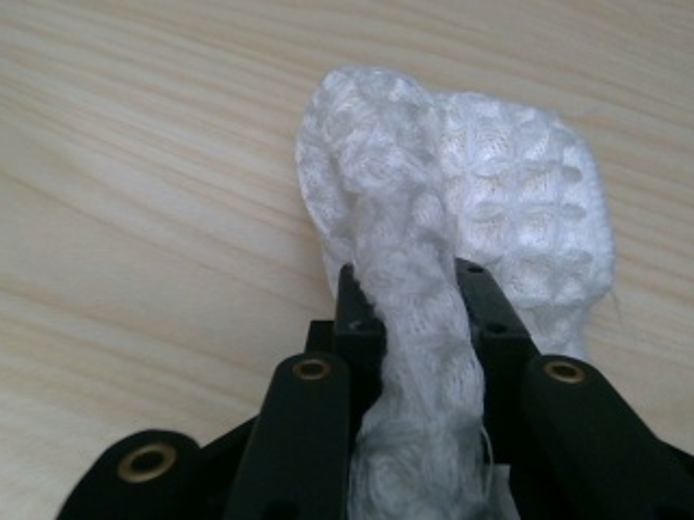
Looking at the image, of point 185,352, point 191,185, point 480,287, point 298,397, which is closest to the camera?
point 298,397

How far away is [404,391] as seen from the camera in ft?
0.240

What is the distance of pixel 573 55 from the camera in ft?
0.589

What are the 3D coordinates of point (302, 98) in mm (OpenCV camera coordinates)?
(-14, -52, 151)

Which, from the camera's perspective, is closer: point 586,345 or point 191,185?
point 586,345

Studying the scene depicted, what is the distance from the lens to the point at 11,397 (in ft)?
0.333

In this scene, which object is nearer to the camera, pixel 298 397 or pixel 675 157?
pixel 298 397

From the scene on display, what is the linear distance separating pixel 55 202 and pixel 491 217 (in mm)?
110

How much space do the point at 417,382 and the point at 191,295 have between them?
0.218 ft

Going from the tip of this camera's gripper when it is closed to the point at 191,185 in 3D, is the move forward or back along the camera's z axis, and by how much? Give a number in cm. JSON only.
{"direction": "forward", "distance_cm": 1.9}

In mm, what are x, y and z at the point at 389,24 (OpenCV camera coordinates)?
(16, -87, 173)

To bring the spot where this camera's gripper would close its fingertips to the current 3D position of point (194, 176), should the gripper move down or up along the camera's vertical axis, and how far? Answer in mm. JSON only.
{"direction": "up", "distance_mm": 30}

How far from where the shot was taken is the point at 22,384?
103 millimetres

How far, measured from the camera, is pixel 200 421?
0.341 ft

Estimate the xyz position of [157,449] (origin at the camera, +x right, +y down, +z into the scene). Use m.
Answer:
(-0.024, 0.024, 0.060)

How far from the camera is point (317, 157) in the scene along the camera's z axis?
0.369 ft

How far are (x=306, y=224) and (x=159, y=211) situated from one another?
0.039 m

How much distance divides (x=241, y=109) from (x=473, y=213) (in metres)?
0.079

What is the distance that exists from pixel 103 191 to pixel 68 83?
4.1cm

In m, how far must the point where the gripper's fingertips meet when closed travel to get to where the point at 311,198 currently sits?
0.030

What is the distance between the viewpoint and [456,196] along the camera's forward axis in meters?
0.113

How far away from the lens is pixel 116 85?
5.64 inches

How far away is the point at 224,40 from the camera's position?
158mm

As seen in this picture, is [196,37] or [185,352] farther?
[196,37]

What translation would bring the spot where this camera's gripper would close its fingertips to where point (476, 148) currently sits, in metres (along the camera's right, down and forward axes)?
(0.020, -0.035, 0.006)

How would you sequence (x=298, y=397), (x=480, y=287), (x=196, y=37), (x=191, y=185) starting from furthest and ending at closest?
1. (x=196, y=37)
2. (x=191, y=185)
3. (x=480, y=287)
4. (x=298, y=397)

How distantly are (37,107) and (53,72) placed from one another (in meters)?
0.014
